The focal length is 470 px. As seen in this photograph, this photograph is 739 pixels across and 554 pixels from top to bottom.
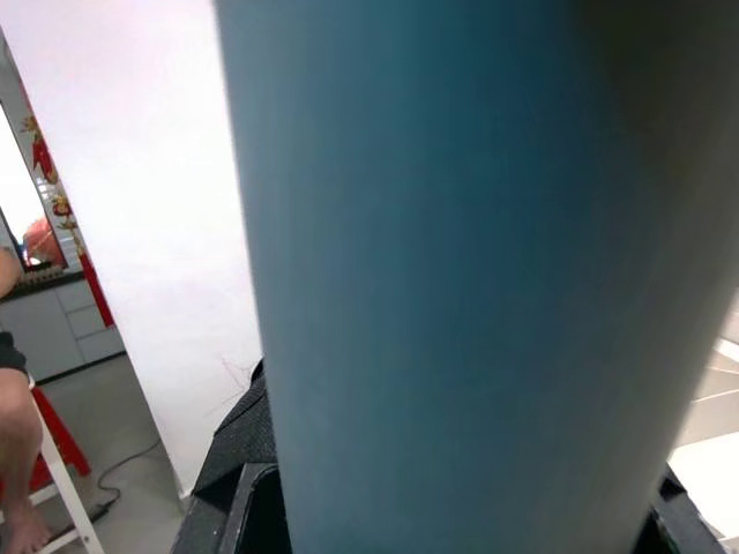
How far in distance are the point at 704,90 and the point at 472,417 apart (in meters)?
0.040

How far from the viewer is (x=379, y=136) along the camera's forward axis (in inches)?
1.81

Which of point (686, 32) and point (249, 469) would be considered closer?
point (686, 32)

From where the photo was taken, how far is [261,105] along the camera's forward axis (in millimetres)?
50

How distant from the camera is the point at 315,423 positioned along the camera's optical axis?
0.061 m

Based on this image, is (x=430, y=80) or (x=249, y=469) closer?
(x=430, y=80)

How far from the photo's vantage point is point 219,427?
74 millimetres

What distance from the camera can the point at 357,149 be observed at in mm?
47

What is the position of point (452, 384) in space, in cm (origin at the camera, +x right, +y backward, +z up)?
(0.9, -5.3, -1.3)

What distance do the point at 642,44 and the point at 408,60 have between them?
0.069 feet

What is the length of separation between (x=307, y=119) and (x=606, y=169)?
30mm

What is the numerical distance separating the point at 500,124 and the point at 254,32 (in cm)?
2.6

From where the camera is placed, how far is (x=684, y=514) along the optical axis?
0.064m

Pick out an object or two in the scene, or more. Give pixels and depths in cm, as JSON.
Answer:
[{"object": "leg", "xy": [462, 278], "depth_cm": 4.8}]

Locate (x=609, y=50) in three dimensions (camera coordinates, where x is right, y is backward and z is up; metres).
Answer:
(0.021, -0.042, 0.020)

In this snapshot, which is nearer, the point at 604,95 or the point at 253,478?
the point at 604,95

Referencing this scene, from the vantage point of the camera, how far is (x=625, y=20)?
0.136ft

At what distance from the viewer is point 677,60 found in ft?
0.139
